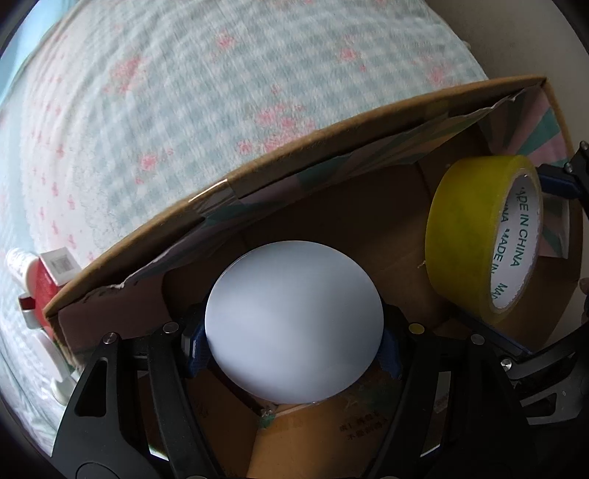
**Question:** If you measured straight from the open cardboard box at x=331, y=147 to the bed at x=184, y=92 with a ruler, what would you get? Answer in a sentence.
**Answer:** The open cardboard box at x=331, y=147 and the bed at x=184, y=92 sit about 148 mm from each other.

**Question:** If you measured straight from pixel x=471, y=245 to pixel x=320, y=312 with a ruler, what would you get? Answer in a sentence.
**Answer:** Pixel x=471, y=245 and pixel x=320, y=312 sit about 68 mm from each other.

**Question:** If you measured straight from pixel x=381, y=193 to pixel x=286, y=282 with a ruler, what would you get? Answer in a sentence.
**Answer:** Pixel x=381, y=193 and pixel x=286, y=282 sit about 103 mm from each other.

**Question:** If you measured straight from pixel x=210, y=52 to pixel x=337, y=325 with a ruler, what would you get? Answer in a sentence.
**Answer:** Pixel x=210, y=52 and pixel x=337, y=325 sit about 204 mm from each other.

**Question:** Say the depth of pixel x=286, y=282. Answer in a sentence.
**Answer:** Measured from the camera, pixel x=286, y=282 is 77 mm away.

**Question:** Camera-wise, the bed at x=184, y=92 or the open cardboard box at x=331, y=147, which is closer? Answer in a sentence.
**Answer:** Of the bed at x=184, y=92 and the open cardboard box at x=331, y=147, the one in front from the camera's view is the open cardboard box.

